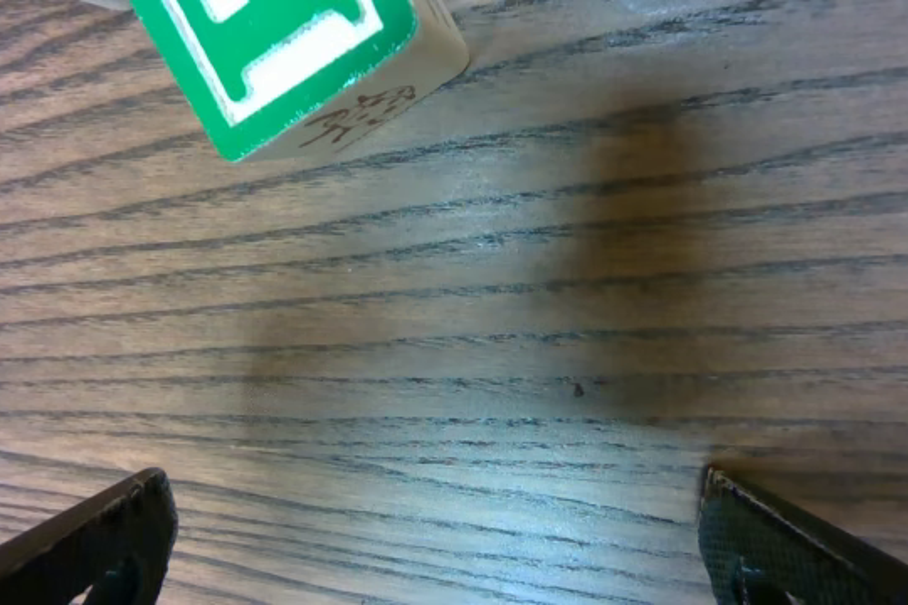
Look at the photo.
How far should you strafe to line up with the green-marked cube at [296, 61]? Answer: 0.016 m left
